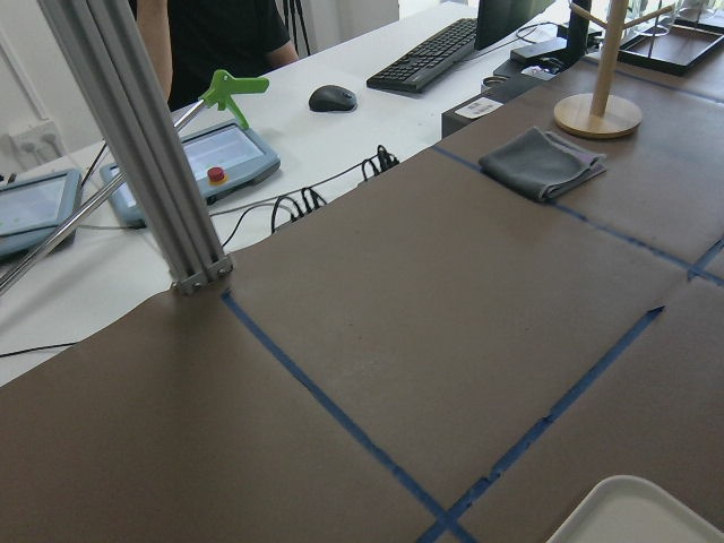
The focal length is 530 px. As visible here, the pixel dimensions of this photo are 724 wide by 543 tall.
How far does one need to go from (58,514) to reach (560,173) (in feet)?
2.144

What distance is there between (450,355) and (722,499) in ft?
0.789

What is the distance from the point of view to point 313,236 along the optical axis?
652 millimetres

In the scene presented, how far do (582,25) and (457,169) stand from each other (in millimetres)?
419

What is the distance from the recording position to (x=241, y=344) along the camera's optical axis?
549mm

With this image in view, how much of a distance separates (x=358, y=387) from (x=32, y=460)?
306 millimetres

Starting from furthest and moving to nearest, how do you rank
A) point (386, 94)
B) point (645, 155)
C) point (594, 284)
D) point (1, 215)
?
1. point (386, 94)
2. point (1, 215)
3. point (645, 155)
4. point (594, 284)

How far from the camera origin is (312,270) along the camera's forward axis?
61.1 centimetres

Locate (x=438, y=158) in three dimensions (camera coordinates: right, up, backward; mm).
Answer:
(106, 162, -738)

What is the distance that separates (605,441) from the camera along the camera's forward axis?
44.2 centimetres

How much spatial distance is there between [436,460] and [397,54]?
0.989 meters

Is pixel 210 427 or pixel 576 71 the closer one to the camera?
pixel 210 427

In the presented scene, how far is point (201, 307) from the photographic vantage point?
1.931 ft

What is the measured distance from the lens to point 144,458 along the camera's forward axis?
47.2 centimetres

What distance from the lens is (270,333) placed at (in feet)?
1.818

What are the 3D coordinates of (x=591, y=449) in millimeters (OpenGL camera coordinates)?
(190, -146, -438)

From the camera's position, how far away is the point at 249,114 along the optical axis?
3.481ft

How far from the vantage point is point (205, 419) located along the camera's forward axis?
49.3cm

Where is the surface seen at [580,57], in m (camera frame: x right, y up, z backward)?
(0.387, 0.386, -0.932)

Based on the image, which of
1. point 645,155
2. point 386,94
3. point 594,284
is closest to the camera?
point 594,284

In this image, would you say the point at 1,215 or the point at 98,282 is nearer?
the point at 98,282

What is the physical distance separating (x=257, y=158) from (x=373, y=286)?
0.428 m

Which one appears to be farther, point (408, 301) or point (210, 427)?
point (408, 301)
